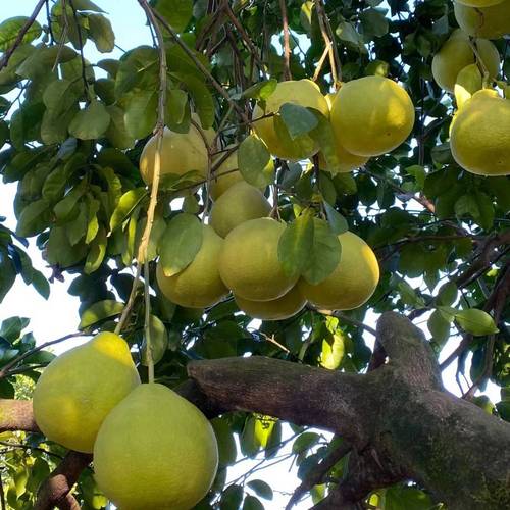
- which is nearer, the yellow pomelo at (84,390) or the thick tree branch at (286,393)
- The closer one is the yellow pomelo.
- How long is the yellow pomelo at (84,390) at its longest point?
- Probably 0.17 meters.
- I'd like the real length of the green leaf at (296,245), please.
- About 0.10 meters, I think.
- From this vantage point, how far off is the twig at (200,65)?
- The camera is 1.94 meters from the twig at (200,65).
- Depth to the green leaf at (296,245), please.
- 1.79 meters, roughly.
